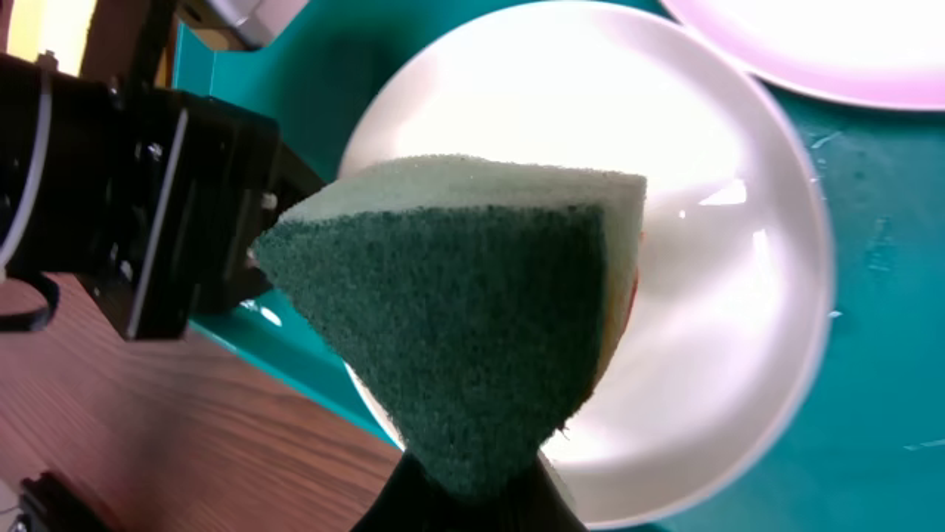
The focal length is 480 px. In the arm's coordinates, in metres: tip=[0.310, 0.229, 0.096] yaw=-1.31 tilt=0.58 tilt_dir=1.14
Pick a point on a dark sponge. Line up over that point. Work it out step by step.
Dark sponge: at (448, 294)
Spot straight below the gripper: (587, 338)
Error right in the picture ≈ 0.012 m, after correcting for the viewing angle (in raw pixels, the point is left of the landing spot)
Error up in the picture ≈ 0.033 m
Picture right, in the arm's axes = (cos(yaw), sin(yaw)) = (cos(-1.31), sin(-1.31)) = (0.258, -0.966)
Picture up, in the arm's axes = (-sin(yaw), cos(yaw)) = (0.966, 0.258)
Move = error right * picture right + error up * picture up = 0.012 * (0.258, -0.966) + 0.033 * (0.966, 0.258) = (0.035, -0.003) m
New position = tip + move = (0.310, 0.229) + (0.035, -0.003) = (0.345, 0.226) m
Length of the move = sqrt(0.035^2 + (-0.003)^2) = 0.035 m
Lined up before the move (within 0.02 m)? 0.035 >= 0.02, so no
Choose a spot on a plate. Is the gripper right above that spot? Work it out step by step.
Plate: at (569, 83)
Spot straight below the gripper: (587, 338)
Error right in the picture ≈ -0.007 m
Error up in the picture ≈ 0.096 m
Picture right, in the arm's axes = (cos(yaw), sin(yaw)) = (cos(-1.31), sin(-1.31)) = (0.258, -0.966)
Picture up, in the arm's axes = (-sin(yaw), cos(yaw)) = (0.966, 0.258)
Move = error right * picture right + error up * picture up = -0.007 * (0.258, -0.966) + 0.096 * (0.966, 0.258) = (0.091, 0.032) m
New position = tip + move = (0.310, 0.229) + (0.091, 0.032) = (0.401, 0.261) m
Length of the move = sqrt(0.091^2 + 0.032^2) = 0.096 m
Lined up (within 0.02 m)? 0.096 >= 0.02, so no
